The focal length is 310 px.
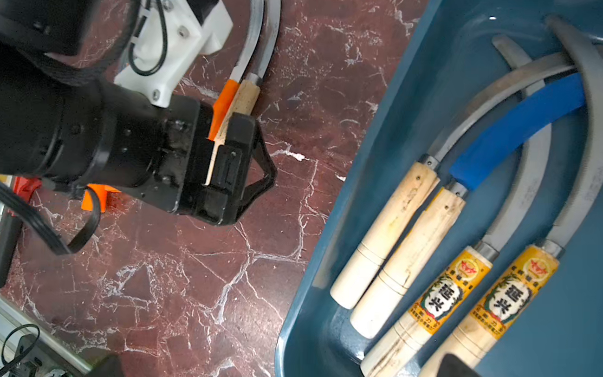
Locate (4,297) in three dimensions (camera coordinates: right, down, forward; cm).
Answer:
(-42.8, 14.7, 41.6)

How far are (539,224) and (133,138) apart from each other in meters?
0.290

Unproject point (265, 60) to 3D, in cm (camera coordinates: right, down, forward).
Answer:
(-3.9, -12.3, 32.3)

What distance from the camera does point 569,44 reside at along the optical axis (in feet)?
0.815

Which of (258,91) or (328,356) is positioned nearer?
(328,356)

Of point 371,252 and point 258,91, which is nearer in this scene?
point 371,252

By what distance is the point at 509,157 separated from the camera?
0.261 meters

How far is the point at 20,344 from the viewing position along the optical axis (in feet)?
1.262

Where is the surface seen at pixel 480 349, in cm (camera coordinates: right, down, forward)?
(12.7, 10.7, 23.4)

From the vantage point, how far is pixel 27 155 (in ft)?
0.418

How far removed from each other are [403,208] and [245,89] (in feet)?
0.605

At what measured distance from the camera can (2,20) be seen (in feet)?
0.321

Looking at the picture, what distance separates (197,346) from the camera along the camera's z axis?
12.85 inches

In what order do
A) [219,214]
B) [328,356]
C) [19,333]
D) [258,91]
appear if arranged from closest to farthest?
[219,214]
[328,356]
[258,91]
[19,333]

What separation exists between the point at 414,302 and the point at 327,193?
0.372ft

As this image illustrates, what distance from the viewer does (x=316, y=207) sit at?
30.5 centimetres

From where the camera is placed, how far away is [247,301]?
1.035ft

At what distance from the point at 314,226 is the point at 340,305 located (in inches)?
2.78

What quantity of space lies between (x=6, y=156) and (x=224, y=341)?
0.258 m

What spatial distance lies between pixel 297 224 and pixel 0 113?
0.762ft

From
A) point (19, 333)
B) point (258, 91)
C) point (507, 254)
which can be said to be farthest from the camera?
point (19, 333)

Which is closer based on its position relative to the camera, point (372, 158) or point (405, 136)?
point (372, 158)

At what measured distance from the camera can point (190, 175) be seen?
0.608 feet
